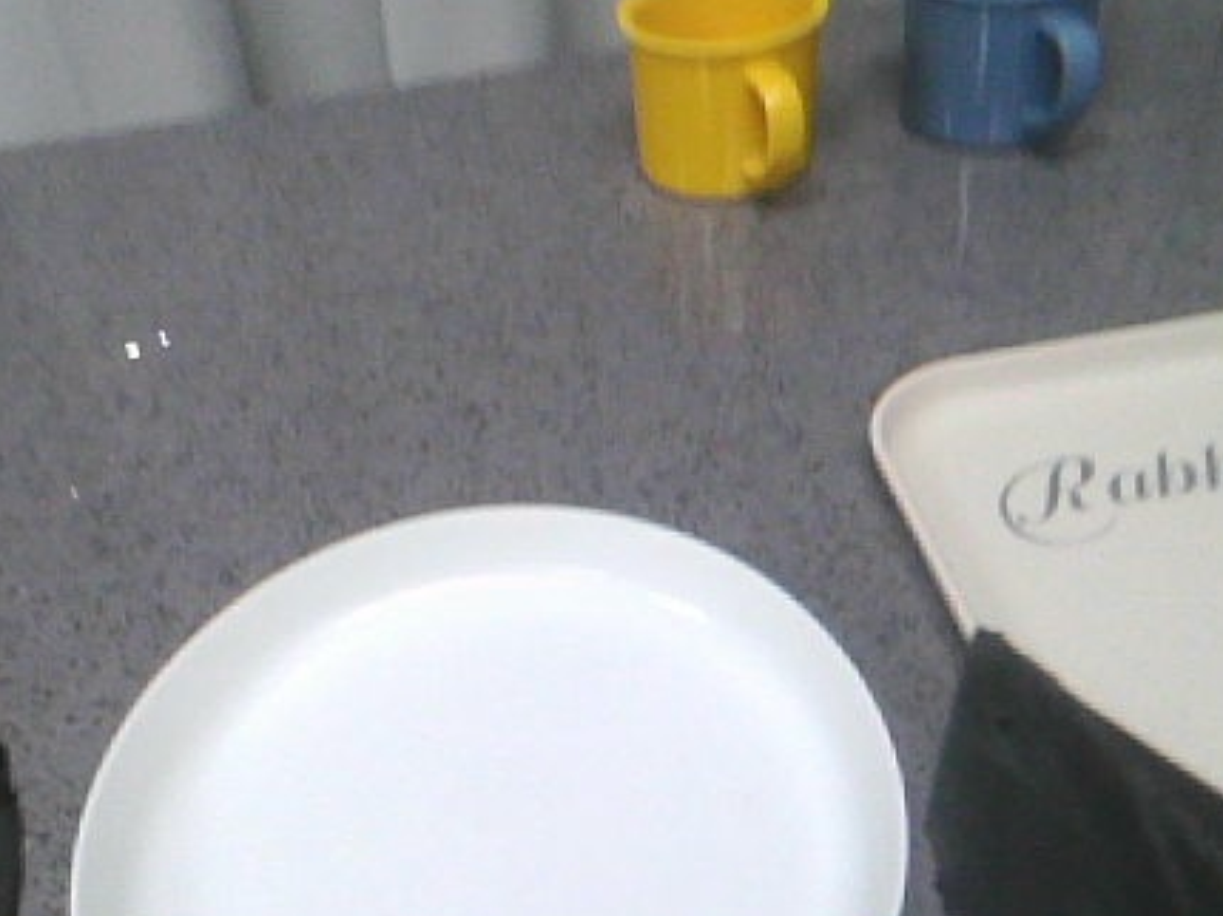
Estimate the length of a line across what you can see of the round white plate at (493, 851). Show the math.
True span ≈ 18.5 cm
Edge pixels: (78, 843), (905, 843)
Span in pixels = 905 − 78 = 827 px
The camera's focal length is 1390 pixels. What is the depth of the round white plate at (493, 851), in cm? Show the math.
Distance from the camera = focal length × true span ÷ span in pixels = 1390 × 18.5 ÷ 827 = 31.1 cm
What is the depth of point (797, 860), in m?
0.318
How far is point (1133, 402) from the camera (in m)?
0.408
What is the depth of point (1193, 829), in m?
0.076
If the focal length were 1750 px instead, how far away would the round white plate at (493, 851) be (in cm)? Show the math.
Distance from the camera = focal length × true span ÷ span in pixels = 1750 × 18.5 ÷ 827 = 39.1 cm
